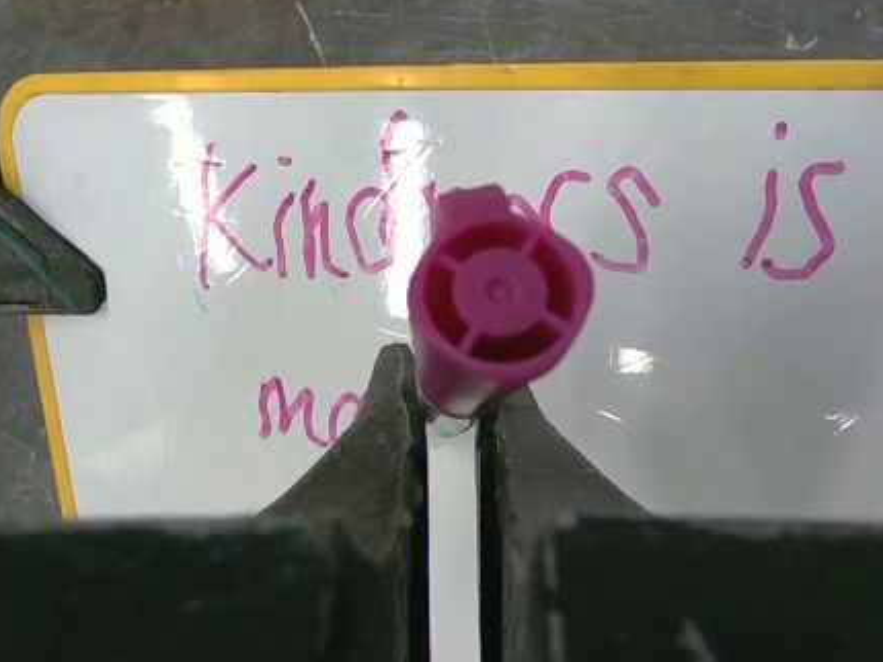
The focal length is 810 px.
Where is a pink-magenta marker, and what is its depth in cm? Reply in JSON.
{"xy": [502, 290], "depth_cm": 6.4}
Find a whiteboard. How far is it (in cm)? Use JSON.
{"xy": [863, 313], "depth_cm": 16.3}
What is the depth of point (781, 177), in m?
0.164
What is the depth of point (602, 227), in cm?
17.9
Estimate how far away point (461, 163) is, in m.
0.188
